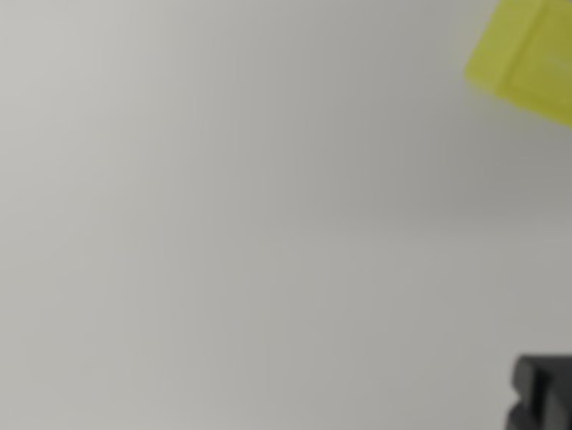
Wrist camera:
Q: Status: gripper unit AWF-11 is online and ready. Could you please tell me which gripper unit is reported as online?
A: The gripper unit reported as online is AWF-11.
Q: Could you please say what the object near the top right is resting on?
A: The yellow-green object is resting on a plain, pale surface.
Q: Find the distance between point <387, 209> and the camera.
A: Around 46.2 centimetres.
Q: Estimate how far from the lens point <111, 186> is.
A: Around 44.7 centimetres.
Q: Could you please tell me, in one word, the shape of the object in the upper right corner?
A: Block
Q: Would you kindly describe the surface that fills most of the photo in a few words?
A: A smooth, light grey surface
